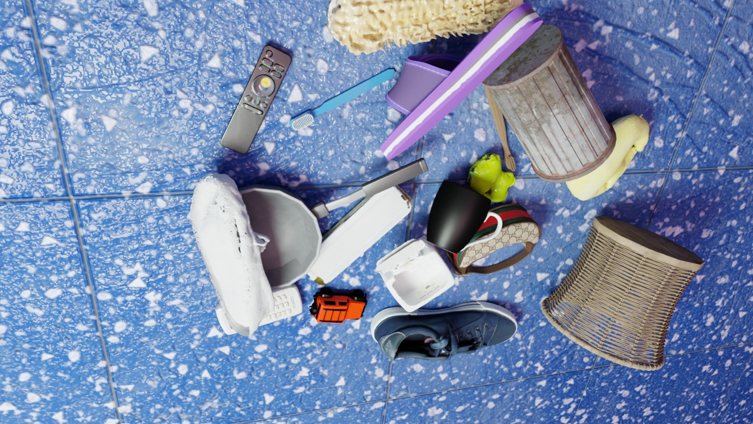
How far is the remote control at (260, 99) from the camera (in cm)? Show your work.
Edge pixels: (279, 49), (232, 150)
Real size across the line of sight ≈ 15.0 cm
Size in pixels = √((279 - 232)² + (150 - 49)²) = 111 px
Focal length ≈ 540 px
Depth = focal length · real size / size in pixels = 540 · 15.0 / 111 = 73.0 cm
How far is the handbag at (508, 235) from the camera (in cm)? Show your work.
Edge pixels: (524, 207), (457, 275)
Real size across the line of sight ≈ 16.6 cm
Size in pixels = √((524 - 457)² + (275 - 207)²) = 95 px
Depth = focal length · real size / size in pixels = 540 · 16.6 / 95 = 94.4 cm
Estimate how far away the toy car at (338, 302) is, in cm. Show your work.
Edge pixels: (310, 306), (364, 310)
Real size across the line of sight ≈ 9.3 cm
Size in pixels = √((364 - 310)² + (310 - 306)²) = 54 px
Depth = focal length · real size / size in pixels = 540 · 9.3 / 54 = 93.0 cm
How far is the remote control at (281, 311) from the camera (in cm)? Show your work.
Edge pixels: (218, 321), (301, 298)
Real size across the line of sight ≈ 14.3 cm
Size in pixels = √((301 - 218)² + (321 - 298)²) = 86 px
Depth = focal length · real size / size in pixels = 540 · 14.3 / 86 = 89.8 cm
